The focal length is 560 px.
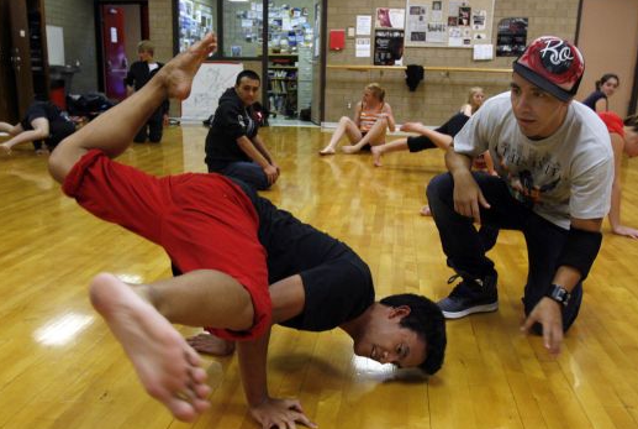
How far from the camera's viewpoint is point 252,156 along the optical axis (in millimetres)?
3896

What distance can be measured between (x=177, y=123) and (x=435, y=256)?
24.4 feet

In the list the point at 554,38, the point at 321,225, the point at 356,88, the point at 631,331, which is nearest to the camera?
the point at 554,38

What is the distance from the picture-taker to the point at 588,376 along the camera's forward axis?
5.49 feet

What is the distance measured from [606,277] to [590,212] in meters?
1.13

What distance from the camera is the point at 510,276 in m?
2.55

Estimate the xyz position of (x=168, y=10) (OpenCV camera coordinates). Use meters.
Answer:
(-2.47, -3.35, 9.20)

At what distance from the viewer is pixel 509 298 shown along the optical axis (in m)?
2.29

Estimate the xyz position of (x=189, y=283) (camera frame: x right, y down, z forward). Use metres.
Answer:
(-0.24, 0.13, 1.03)

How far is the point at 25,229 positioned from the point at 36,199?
2.61 feet

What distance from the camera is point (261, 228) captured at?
1533 mm

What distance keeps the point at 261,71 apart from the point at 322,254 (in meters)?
8.17

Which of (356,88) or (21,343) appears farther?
(356,88)

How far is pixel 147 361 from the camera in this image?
880mm

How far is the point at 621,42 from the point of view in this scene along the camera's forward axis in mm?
8313

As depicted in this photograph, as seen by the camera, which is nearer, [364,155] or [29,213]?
[29,213]

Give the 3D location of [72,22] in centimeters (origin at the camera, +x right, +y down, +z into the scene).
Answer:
(-470, -365, 1069)

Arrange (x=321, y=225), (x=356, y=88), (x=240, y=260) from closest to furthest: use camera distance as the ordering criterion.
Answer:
1. (x=240, y=260)
2. (x=321, y=225)
3. (x=356, y=88)

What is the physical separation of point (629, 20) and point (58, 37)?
9512 mm

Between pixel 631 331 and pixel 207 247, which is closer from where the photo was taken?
pixel 207 247

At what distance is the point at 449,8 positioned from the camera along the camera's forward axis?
832 cm

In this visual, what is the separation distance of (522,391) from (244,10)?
8.74 m

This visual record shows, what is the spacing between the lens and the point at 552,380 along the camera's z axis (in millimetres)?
1649
